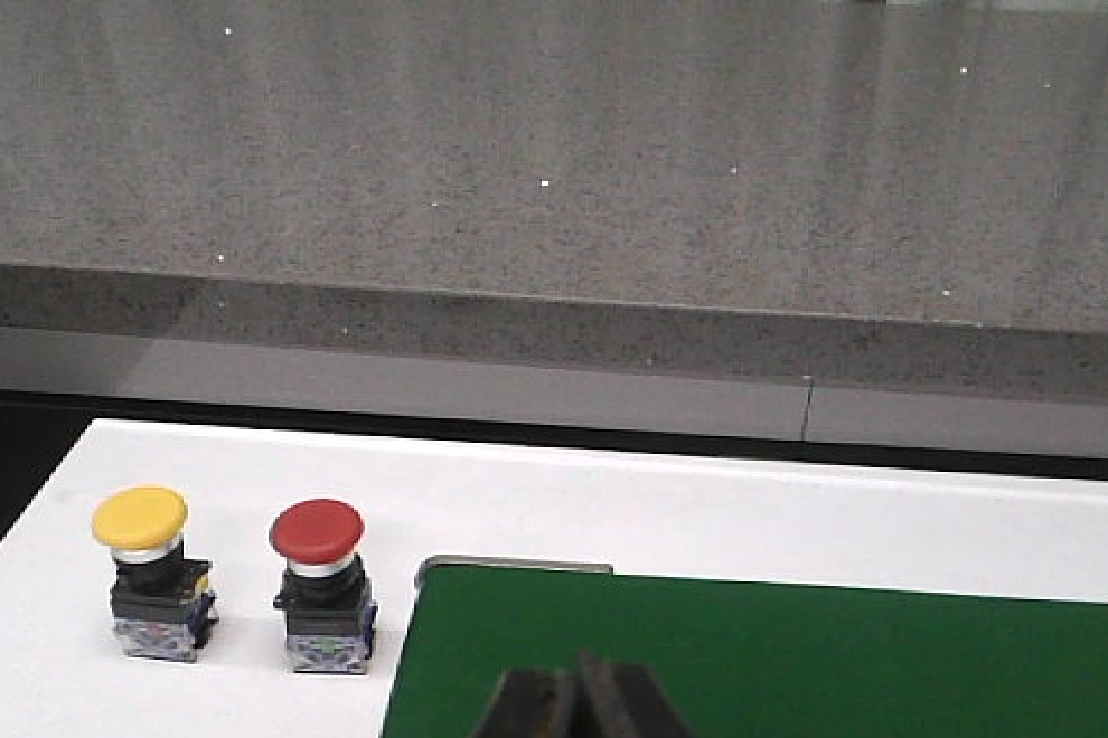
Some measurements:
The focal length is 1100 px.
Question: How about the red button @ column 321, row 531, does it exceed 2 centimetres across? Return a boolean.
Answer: true

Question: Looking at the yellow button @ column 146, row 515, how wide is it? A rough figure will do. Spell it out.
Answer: four centimetres

